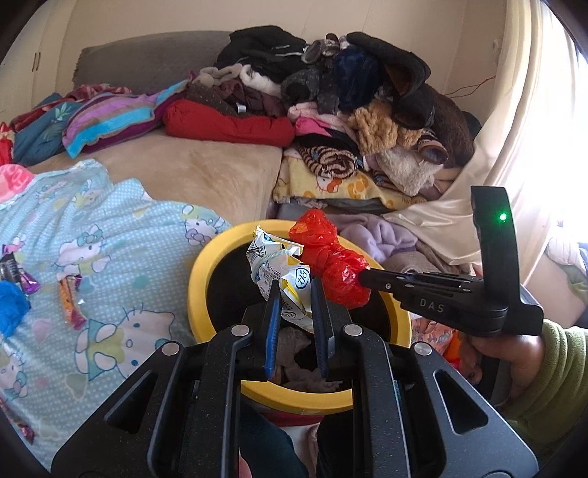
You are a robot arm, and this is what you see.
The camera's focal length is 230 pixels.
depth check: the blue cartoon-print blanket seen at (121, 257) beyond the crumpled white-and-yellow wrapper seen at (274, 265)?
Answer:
yes
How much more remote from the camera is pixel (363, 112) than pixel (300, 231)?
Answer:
16.5 in
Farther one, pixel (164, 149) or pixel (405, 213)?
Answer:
pixel (405, 213)
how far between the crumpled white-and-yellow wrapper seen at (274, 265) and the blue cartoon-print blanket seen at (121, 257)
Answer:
8.9 in
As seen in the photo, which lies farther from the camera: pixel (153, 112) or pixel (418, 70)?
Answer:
pixel (153, 112)
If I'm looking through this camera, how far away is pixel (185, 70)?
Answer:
41.4 in
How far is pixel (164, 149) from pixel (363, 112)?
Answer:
26.9 in
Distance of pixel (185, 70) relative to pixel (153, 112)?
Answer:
29.3 in
